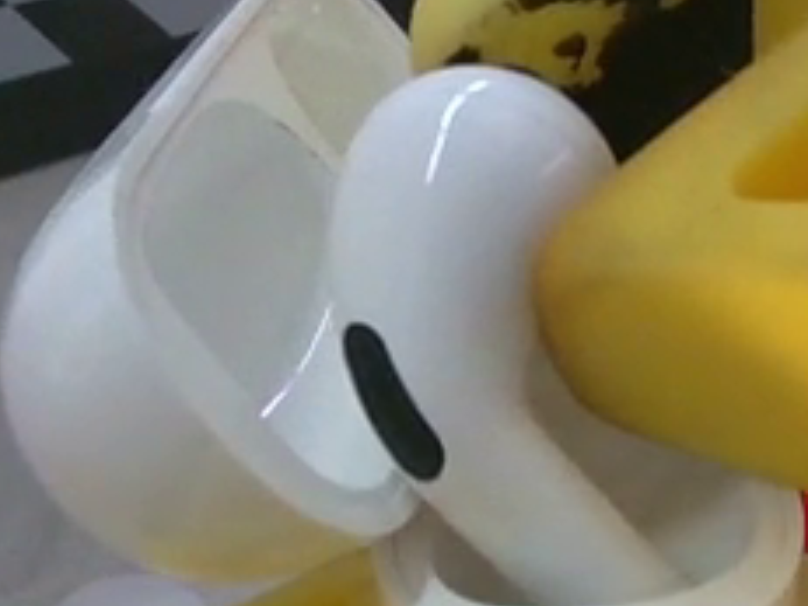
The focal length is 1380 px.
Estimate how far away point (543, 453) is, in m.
0.063
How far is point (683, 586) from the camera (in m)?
0.063
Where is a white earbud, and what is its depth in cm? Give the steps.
Location: (473, 159)
Endpoints: (429, 76), (513, 584)
Apparent size = √((513 - 429)² + (584 - 76)²) = 515 px
Real size ≈ 2.4 cm
Distance = focal length · real size / apparent size = 1380 · 2.4 / 515 = 6.4 cm
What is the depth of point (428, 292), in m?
0.062
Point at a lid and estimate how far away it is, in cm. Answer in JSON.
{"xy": [176, 397], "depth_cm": 5.4}
